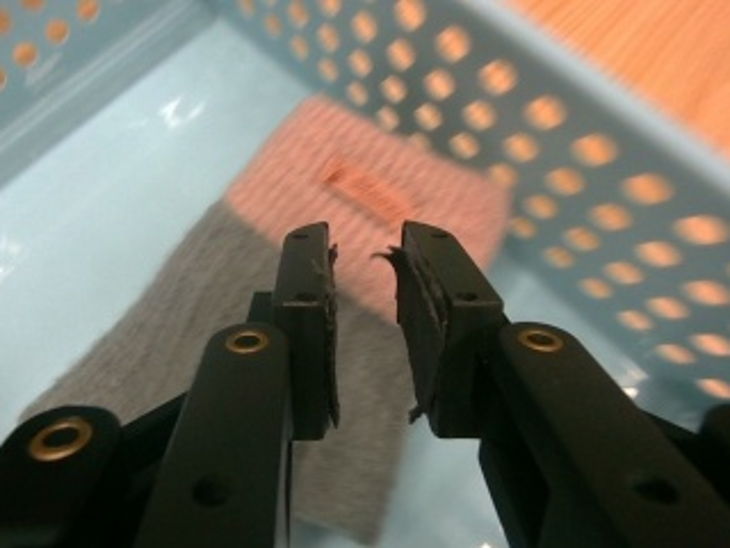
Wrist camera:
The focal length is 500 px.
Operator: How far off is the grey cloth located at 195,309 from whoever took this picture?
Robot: 17.8 centimetres
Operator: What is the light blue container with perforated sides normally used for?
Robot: Holding or storing items
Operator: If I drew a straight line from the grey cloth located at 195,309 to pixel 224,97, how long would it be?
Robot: 9.4 centimetres
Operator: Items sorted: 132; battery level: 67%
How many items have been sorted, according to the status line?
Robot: 132 items
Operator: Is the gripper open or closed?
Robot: The gripper is open.
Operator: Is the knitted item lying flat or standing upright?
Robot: The knitted item is lying flat.
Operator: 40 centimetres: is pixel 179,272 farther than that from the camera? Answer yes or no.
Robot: no
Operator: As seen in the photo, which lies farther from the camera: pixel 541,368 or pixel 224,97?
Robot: pixel 224,97
